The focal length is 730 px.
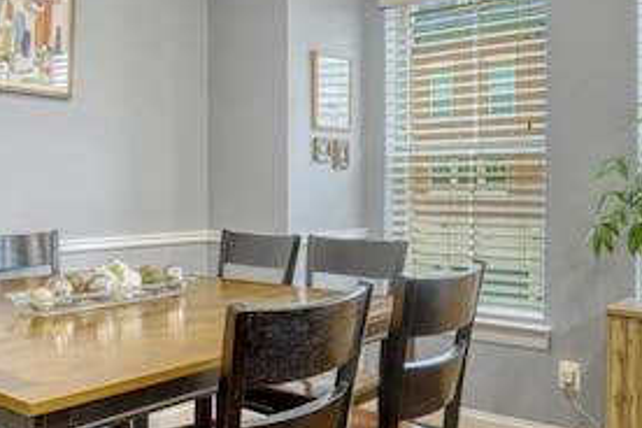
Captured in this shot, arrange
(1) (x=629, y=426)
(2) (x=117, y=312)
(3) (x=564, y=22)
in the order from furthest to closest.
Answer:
(3) (x=564, y=22), (1) (x=629, y=426), (2) (x=117, y=312)

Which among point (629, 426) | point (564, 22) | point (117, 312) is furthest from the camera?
point (564, 22)

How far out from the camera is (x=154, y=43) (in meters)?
3.36

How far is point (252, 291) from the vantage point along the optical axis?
2302 mm

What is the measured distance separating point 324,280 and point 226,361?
97.6 inches

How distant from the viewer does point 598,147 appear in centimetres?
336

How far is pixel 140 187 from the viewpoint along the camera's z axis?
3320 mm

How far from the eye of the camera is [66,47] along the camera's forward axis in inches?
116

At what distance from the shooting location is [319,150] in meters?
3.62

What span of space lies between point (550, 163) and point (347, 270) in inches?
51.9

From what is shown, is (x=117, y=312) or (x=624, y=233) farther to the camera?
(x=624, y=233)

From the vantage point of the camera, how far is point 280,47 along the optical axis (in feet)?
11.2

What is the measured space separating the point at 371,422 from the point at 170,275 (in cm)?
74

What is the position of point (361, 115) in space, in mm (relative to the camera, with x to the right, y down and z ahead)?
(200, -530, 3951)

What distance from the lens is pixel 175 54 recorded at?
3.48 meters

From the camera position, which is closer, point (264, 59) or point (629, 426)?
point (629, 426)

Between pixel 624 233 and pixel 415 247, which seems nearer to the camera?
pixel 624 233

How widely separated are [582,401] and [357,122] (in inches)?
66.8

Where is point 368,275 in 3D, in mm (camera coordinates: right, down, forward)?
(154, 215, 2599)

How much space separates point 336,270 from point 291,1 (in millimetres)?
1424

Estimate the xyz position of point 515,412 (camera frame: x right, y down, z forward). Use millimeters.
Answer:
(877, 921, 3554)

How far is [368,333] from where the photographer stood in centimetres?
192

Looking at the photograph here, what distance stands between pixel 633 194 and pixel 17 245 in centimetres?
235
